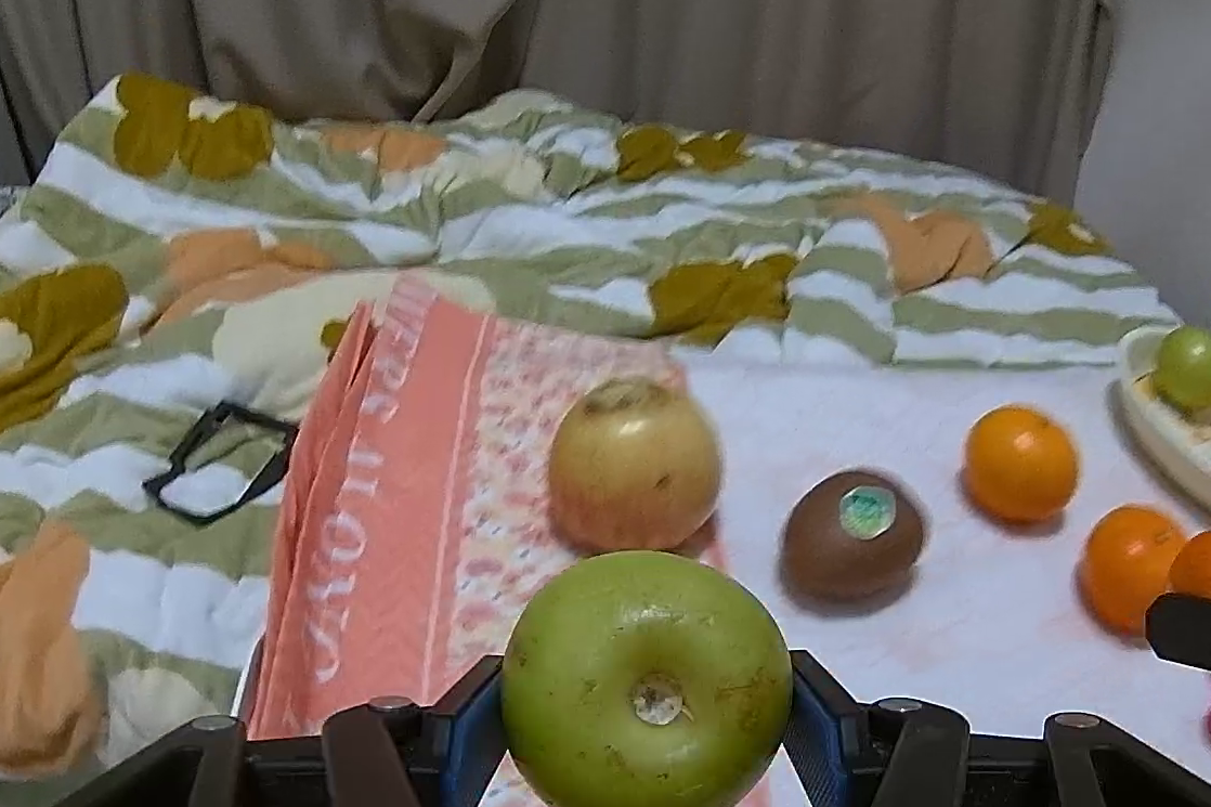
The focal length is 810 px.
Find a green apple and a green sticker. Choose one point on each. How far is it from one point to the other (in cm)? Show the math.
Green apple: pixel (645, 669), depth ≈ 12.6 cm
Green sticker: pixel (867, 508), depth ≈ 31.2 cm
Gap in the image plane ≈ 8.9 cm
Depth gap = 31.2 − 12.6 = 18.6 cm
Total distance = √(gap in the image plane² + depth gap²) = √(8.9² + 18.6²) = 20.6 cm
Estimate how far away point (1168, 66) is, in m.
1.06
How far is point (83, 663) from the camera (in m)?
0.48
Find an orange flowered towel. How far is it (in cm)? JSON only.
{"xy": [416, 543], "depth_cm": 33.3}
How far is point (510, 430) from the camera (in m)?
0.40
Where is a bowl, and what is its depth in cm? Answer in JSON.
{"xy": [1162, 430], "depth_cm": 38.7}
